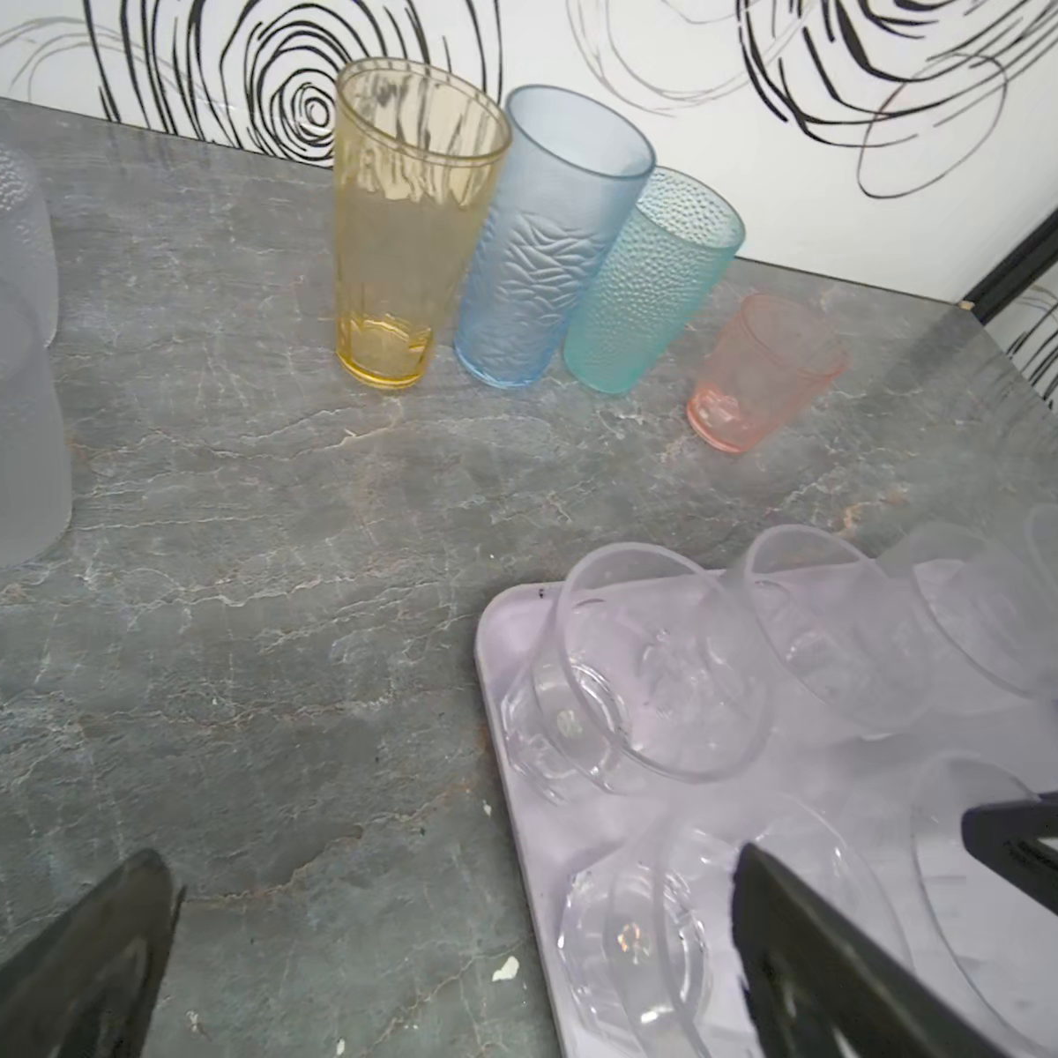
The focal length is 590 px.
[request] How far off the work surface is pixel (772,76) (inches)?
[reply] 4.8 inches
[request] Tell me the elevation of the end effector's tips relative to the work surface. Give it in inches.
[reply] 6.3 inches
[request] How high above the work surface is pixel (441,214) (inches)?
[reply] 4.5 inches
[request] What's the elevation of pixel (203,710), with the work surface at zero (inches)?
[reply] 0.0 inches
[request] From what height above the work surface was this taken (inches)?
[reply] 10.4 inches
